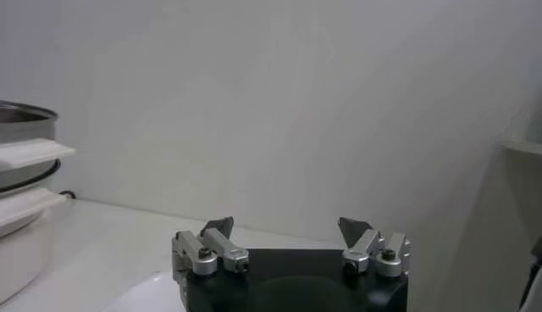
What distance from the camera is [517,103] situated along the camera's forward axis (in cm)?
53.4

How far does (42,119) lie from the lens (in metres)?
0.412

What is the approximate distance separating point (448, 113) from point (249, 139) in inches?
15.92

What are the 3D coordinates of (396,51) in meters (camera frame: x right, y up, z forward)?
(0.236, 0.204, 0.531)

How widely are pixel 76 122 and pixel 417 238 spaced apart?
0.796 metres

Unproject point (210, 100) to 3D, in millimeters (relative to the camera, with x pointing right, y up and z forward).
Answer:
(-133, 118, 578)

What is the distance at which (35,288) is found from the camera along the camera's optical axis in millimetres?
367

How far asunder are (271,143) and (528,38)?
1.704 feet

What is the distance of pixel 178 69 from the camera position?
0.571m

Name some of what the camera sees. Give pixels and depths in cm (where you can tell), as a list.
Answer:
- white side handle [34,153]: 29.7 cm
- shiny steel wall [24,121]

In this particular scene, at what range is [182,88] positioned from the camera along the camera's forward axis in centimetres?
57.7

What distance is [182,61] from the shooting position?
56.7 centimetres

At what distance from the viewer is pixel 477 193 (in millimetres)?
576

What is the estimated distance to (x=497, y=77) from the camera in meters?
0.528

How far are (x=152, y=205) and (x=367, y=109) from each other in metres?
0.517

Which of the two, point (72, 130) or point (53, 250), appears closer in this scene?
point (53, 250)

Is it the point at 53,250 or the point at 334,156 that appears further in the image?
the point at 334,156

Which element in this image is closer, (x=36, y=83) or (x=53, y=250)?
(x=53, y=250)
